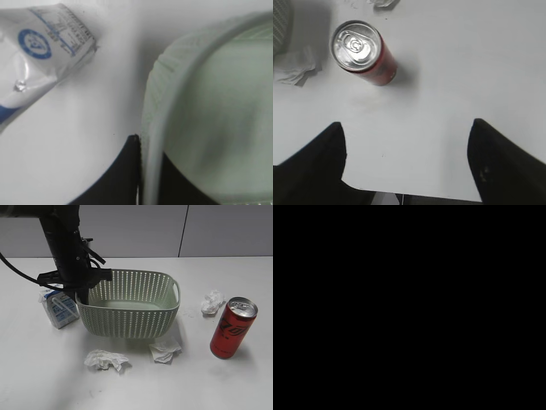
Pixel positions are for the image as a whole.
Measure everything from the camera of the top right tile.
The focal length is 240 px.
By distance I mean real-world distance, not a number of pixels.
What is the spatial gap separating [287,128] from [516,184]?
0.389 metres

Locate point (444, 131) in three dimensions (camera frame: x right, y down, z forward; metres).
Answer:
(0.053, 0.045, 0.368)

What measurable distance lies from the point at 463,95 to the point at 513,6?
6.16 inches

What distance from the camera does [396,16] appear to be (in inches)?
14.82

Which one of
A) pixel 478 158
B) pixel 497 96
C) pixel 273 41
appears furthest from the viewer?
pixel 497 96

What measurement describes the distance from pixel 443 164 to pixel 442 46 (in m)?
0.181

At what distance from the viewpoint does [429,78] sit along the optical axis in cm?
37.1

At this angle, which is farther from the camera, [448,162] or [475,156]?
[448,162]

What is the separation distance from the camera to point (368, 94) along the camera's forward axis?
0.378 m

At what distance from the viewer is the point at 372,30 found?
239mm

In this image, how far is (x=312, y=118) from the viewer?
1.266 ft

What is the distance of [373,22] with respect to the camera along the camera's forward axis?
0.379 metres

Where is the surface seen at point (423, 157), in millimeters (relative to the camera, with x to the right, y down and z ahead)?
(22, 83, 370)

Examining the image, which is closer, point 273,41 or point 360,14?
point 273,41

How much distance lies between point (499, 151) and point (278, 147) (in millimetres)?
390

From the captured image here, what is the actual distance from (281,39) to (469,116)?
291mm

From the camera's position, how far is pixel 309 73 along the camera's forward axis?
387mm

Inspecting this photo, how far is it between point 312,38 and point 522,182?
389mm

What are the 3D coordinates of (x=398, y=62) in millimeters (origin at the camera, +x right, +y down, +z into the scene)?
(-17, -62, 375)

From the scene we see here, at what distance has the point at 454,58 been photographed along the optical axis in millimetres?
368

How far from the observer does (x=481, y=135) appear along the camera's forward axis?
0.103 meters

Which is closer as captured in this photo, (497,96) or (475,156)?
(475,156)

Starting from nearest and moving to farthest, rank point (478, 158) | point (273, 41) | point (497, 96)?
point (478, 158), point (273, 41), point (497, 96)
